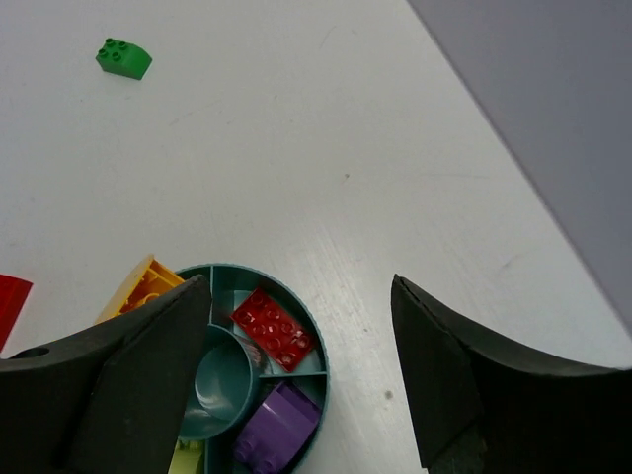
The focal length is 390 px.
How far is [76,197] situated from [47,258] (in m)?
0.066

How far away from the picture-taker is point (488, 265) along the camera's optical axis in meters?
0.361

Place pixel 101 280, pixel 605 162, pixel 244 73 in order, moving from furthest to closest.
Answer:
pixel 244 73
pixel 101 280
pixel 605 162

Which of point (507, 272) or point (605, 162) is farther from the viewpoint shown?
point (507, 272)

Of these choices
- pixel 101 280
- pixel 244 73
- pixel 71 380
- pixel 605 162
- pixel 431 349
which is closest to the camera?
pixel 71 380

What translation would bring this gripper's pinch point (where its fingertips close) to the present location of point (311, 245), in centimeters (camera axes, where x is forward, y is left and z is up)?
(21.8, -0.2, 1.4)

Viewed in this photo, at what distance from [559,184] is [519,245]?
6.6cm

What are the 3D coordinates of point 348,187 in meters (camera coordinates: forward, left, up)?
(0.389, -0.032, 0.056)

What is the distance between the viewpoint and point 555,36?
0.306 m

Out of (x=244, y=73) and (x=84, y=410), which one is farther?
(x=244, y=73)

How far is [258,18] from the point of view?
468 millimetres

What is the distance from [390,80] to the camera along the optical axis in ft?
1.425

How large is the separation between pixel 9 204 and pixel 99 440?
41.3cm

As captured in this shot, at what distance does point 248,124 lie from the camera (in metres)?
0.415

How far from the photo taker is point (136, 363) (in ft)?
0.297

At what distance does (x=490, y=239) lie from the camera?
14.54 inches

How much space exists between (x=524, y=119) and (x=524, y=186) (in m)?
0.065

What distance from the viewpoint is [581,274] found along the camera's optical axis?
1.173ft

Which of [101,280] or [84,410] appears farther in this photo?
[101,280]

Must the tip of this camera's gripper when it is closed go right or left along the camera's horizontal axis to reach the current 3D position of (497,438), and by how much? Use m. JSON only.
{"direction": "right", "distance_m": 0.037}

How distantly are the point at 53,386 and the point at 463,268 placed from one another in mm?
348

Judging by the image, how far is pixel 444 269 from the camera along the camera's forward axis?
14.15 inches

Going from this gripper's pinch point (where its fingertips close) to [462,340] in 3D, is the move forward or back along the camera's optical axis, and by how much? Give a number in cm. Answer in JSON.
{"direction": "back", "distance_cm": 6.2}

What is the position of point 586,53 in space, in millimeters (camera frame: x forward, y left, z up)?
(288, -203, 142)

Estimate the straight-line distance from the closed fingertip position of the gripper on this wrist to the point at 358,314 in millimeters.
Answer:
207

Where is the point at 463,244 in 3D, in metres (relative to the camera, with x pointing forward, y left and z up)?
(0.368, -0.140, -0.002)

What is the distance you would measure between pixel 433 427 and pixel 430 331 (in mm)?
24
